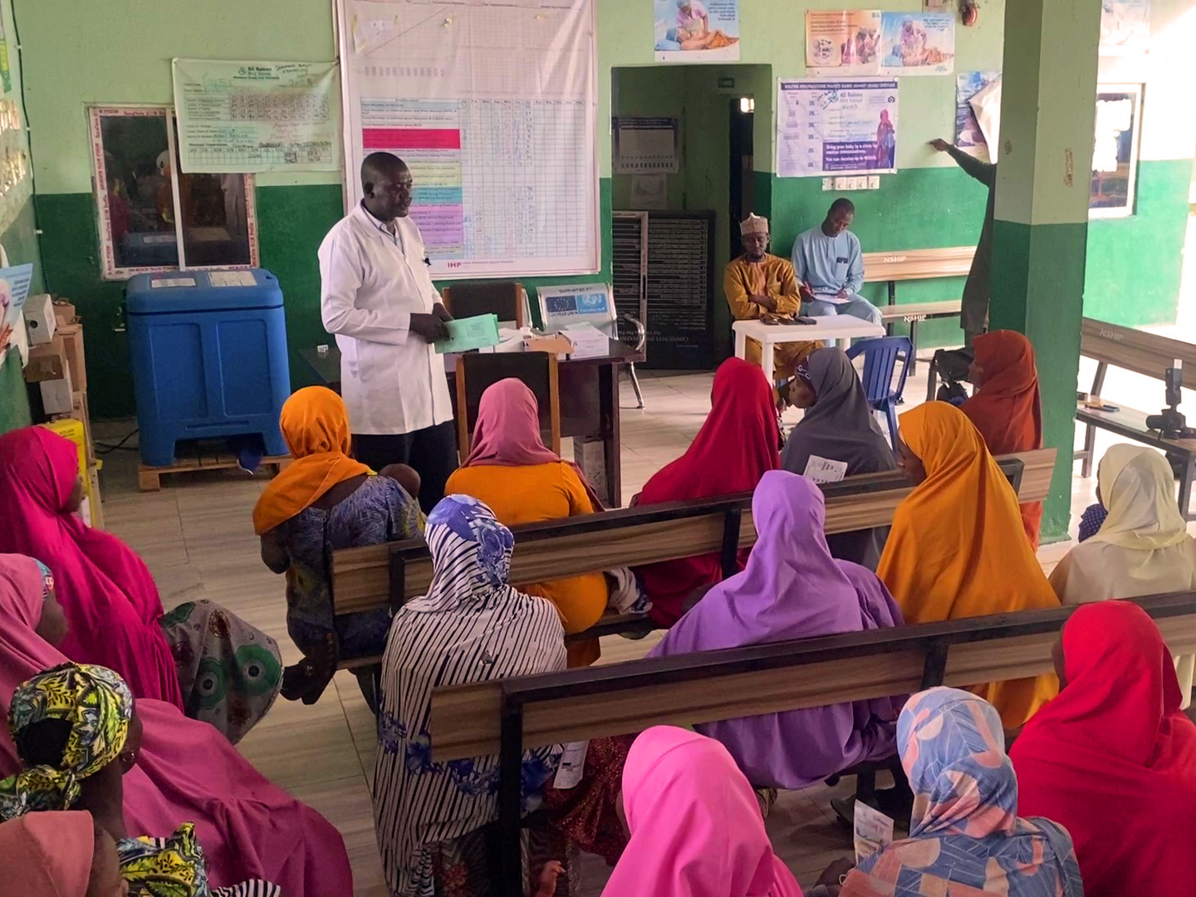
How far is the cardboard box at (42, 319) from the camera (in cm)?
492.6
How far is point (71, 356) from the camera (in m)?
5.742
